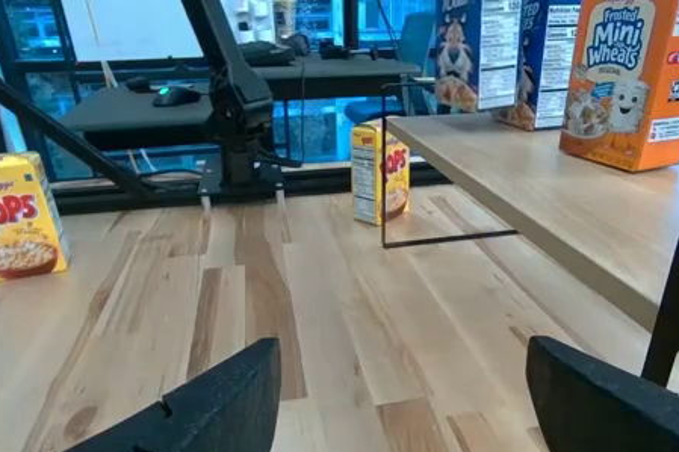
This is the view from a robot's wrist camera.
Input: Sideways distance, fingertips to the blue cereal box at pixel x=477, y=61? Round it.
Output: right by 8 cm
Input: which way in the cam pic up or down so the jaws face the blue cereal box at pixel x=477, y=61
Output: up
Input: Project the fingertip-to-blue cereal box at pixel x=477, y=61 vector onto the approach axis: how long is it? Round it.
Output: 32 cm
